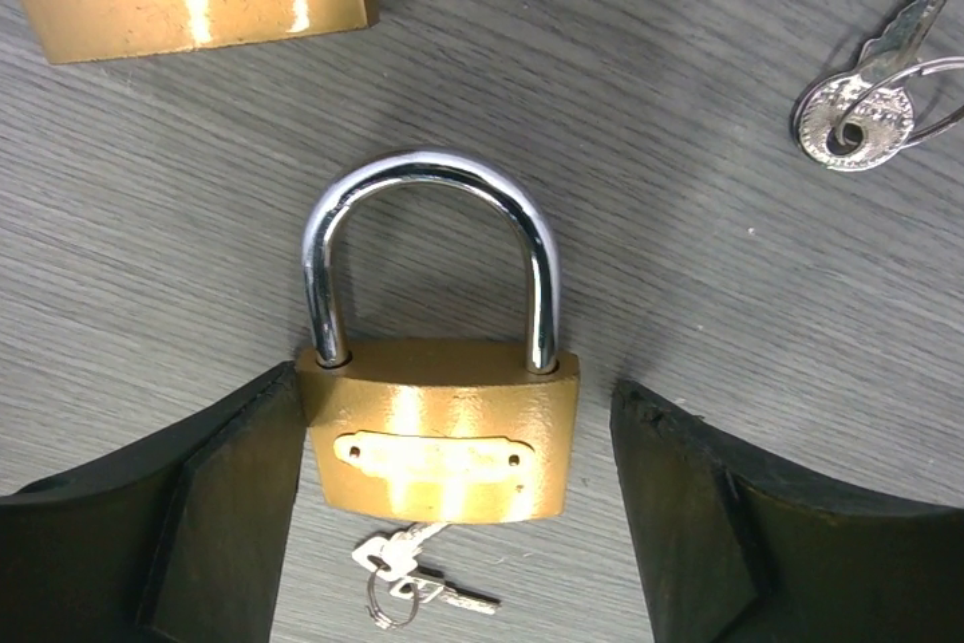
<question>If a depth image from this camera shows near things brighter, would the keyhole at pixel 854,133 appear brighter than the key at pixel 437,590?
A. yes
B. no</question>
<answer>A</answer>
<question>Would a robot be mistaken if it reported that the keyhole at pixel 854,133 appears left of the brass padlock at pixel 441,414 in the camera image?
A. yes
B. no</question>
<answer>A</answer>
<question>Does the left half of the photo contain more or less of the keyhole at pixel 854,133 than the right half?
A. less
B. more</question>
<answer>A</answer>
<question>Scanning upward from the bottom edge of the image, which of the key at pixel 437,590 or the brass padlock at pixel 441,414 do you hit first?
A. the key
B. the brass padlock</question>
<answer>A</answer>
<question>If you scatter-plot the objects' pixel coordinates on matplotlib's default y-up axes without inverting them, which of the key at pixel 437,590 or the brass padlock at pixel 441,414 is plotted lower?
A. the key
B. the brass padlock</question>
<answer>B</answer>
